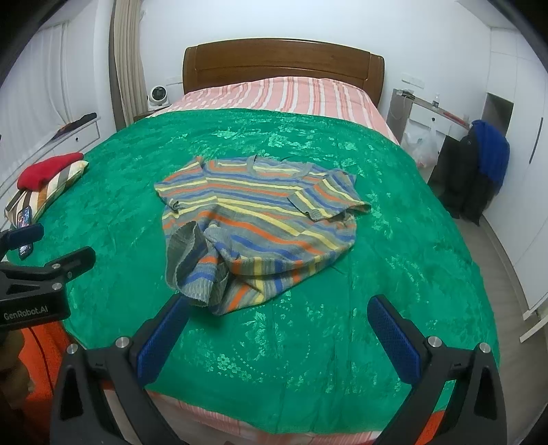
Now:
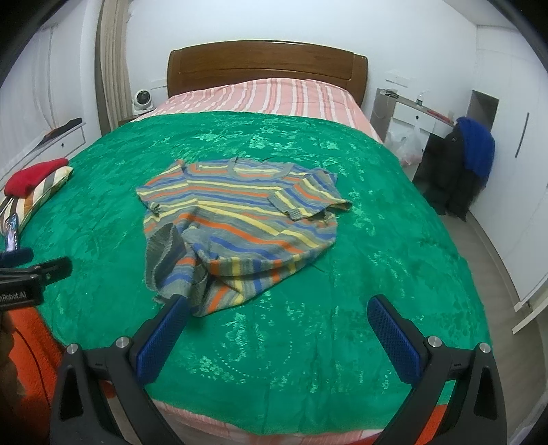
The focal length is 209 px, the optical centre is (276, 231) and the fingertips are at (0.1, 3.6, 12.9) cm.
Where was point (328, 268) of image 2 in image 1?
[347, 270]
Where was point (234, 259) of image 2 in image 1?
[256, 259]
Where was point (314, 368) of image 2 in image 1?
[331, 369]
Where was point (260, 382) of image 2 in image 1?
[277, 381]
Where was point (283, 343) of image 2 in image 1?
[301, 344]
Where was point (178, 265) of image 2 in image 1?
[200, 263]
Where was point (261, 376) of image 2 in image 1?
[278, 376]
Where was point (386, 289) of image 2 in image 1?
[402, 293]
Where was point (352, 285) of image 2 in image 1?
[369, 288]
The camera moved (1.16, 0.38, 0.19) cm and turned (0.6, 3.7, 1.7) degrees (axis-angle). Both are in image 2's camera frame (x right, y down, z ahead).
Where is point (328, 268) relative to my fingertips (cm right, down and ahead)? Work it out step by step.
Match in image 1: (347, 270)
Lens distortion: small
Without the rotation = (347, 270) rotated by (-0.6, -3.7, -1.7) degrees = (333, 270)
Shift in x = 333 − 328 = 5 px, too small to triangulate
Depth by eye ≈ 30.5 cm
Right of the camera ≈ 7.9 cm
Down from the camera ≈ 5.5 cm
Offset = (right, down, depth) − fingertips = (7.9, 5.5, 30.5) − (0.1, 3.6, 12.9) = (7.8, 1.9, 17.6) cm
Is that point where the fingertips would close? no
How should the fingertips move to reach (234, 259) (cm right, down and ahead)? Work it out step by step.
Match in image 1: (256, 259)
Lens distortion: small
Without the rotation = (256, 259) rotated by (-0.6, -3.7, -1.7) degrees = (243, 262)
Shift in x = 243 − 234 = 9 px, too small to triangulate
Depth by eye ≈ 25.4 cm
Right of the camera = (x − centre x) × depth / focal length = (234 − 276) × 25.4 / 209 = -5.1 cm
Down from the camera = (y − centre y) × depth / focal length = (259 − 231) × 25.4 / 209 = 3.4 cm
Offset = (right, down, depth) − fingertips = (-5.1, 3.4, 25.4) − (0.1, 3.6, 12.9) = (-5.2, -0.2, 12.5) cm
Is that point where the fingertips would close? no
